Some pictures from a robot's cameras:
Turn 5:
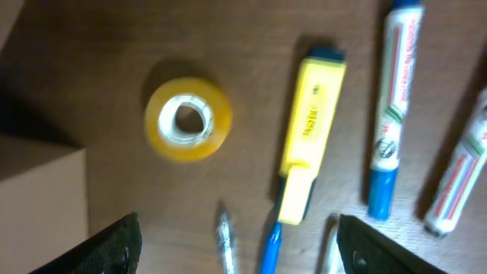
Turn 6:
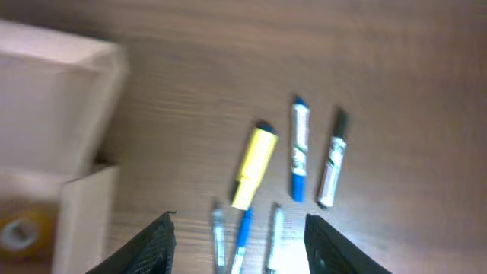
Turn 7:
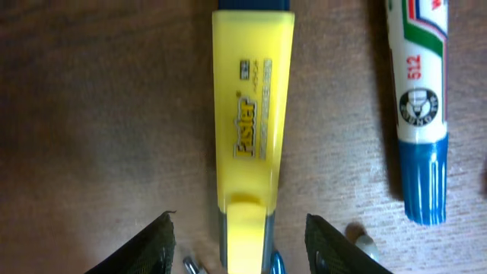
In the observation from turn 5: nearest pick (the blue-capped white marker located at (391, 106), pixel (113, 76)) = the blue-capped white marker located at (391, 106)
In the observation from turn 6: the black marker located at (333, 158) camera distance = 343 mm
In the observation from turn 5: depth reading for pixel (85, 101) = 187 mm
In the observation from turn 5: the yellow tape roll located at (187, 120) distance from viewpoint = 180 mm
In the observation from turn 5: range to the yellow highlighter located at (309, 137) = 159 mm
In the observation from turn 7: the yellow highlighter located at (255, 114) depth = 83 mm
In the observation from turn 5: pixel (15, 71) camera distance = 188 mm
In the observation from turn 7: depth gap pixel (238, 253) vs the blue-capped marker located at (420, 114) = 23 mm
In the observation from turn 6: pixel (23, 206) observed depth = 311 mm
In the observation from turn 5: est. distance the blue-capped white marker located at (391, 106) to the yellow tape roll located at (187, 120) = 134 mm
